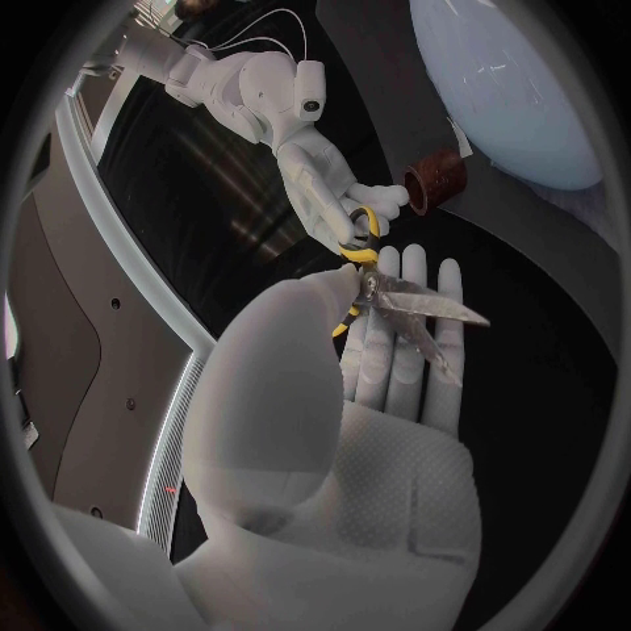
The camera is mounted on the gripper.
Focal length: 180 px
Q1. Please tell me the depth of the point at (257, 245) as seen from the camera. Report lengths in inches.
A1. roughly 46.4 in

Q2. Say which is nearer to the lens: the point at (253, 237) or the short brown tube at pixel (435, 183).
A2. the short brown tube at pixel (435, 183)

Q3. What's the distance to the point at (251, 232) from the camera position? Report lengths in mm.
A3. roughly 1129 mm

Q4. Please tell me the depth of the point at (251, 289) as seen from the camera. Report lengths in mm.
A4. roughly 1336 mm

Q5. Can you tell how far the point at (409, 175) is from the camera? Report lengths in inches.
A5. roughly 11.1 in

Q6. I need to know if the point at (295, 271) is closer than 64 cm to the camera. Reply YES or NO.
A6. NO

